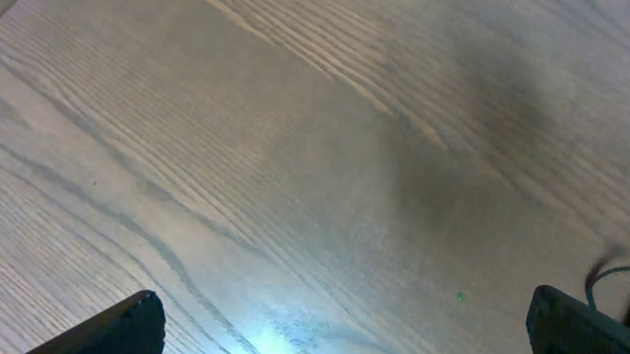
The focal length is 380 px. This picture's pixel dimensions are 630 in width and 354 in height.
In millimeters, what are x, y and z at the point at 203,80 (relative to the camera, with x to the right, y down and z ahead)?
(-120, -104, 419)

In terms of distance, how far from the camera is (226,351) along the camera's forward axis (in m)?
0.346

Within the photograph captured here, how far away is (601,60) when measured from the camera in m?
0.371

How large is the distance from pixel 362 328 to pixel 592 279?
20.9 centimetres

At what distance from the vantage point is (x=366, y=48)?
0.405 meters

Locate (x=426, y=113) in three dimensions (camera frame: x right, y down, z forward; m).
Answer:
(0.113, -0.064, 0.379)

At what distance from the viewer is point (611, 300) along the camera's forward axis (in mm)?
316

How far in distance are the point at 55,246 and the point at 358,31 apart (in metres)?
0.380

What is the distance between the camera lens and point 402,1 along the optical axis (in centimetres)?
41.5

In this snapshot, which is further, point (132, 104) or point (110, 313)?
point (132, 104)

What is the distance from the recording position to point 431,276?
0.340 metres

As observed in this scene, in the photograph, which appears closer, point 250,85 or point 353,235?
point 353,235

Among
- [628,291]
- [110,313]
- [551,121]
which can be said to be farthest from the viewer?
[551,121]

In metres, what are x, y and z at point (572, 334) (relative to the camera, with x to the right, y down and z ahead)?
(0.053, 0.032, 0.075)

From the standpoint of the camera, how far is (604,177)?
34.2 centimetres

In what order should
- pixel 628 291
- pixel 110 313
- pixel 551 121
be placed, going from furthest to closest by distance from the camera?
pixel 551 121 > pixel 628 291 > pixel 110 313

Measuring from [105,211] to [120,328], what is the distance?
357 millimetres

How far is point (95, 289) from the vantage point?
0.375m

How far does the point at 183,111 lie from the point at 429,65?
0.264 metres

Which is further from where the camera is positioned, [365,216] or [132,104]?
[132,104]

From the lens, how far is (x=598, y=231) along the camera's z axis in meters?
0.331

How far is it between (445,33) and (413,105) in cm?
9.2

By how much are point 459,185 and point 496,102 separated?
0.312ft
